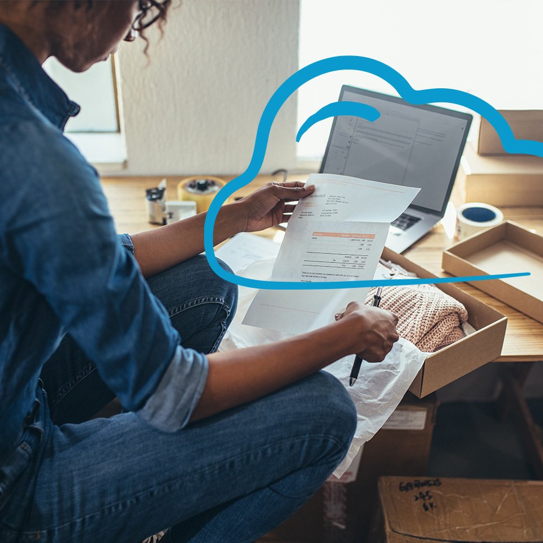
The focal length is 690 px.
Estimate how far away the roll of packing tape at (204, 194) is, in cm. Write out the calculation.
Edges: (220, 178), (196, 212)
Real span ≈ 10.5 cm
Span in pixels = sqrt((220 - 196)^2 + (212 - 178)^2) = 42 px
Depth = focal length * real span / span in pixels = 690 * 10.5 / 42 = 172.5 cm
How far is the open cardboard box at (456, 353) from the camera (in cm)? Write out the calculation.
Edges: (418, 264), (419, 398)
Real span ≈ 23.0 cm
Span in pixels = sqrt((419 - 418)^2 + (398 - 264)^2) = 134 px
Depth = focal length * real span / span in pixels = 690 * 23.0 / 134 = 118.4 cm
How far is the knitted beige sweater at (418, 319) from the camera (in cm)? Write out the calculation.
Edges: (381, 287), (459, 339)
Real span ≈ 17.3 cm
Span in pixels = sqrt((459 - 381)^2 + (339 - 287)^2) = 94 px
Depth = focal length * real span / span in pixels = 690 * 17.3 / 94 = 127.0 cm
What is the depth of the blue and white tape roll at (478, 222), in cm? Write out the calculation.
Edges: (455, 233), (503, 213)
Real span ≈ 12.2 cm
Span in pixels = sqrt((503 - 455)^2 + (233 - 213)^2) = 52 px
Depth = focal length * real span / span in pixels = 690 * 12.2 / 52 = 161.9 cm
